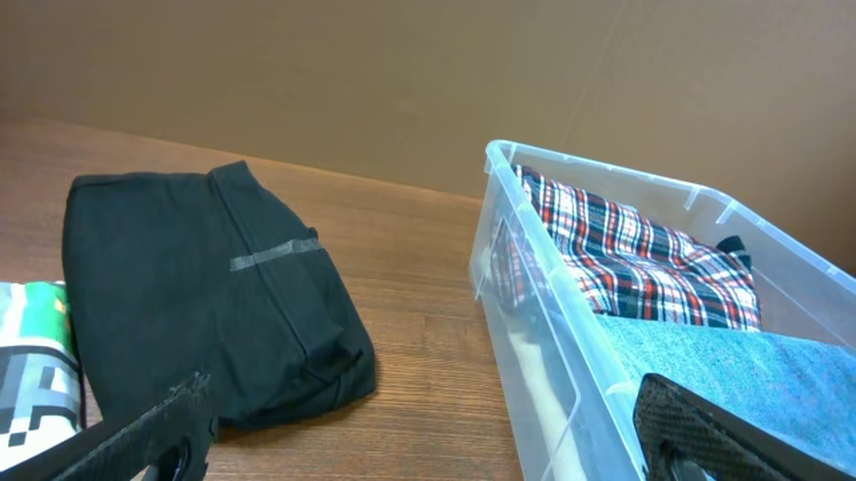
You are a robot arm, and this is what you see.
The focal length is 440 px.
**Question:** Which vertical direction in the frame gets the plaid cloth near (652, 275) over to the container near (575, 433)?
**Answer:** Down

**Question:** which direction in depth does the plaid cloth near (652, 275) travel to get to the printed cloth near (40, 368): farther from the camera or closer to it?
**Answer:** Closer

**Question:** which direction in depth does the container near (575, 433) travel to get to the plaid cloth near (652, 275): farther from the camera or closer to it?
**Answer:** Farther

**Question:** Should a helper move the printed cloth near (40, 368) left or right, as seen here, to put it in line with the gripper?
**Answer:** Right

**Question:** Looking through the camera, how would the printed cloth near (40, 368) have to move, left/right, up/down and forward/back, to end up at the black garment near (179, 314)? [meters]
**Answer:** 0.051 metres to the right; 0.022 metres up; 0.042 metres forward

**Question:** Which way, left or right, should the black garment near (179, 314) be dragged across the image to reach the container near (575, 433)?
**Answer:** Right

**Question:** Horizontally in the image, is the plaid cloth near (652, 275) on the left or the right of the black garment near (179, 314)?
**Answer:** Right

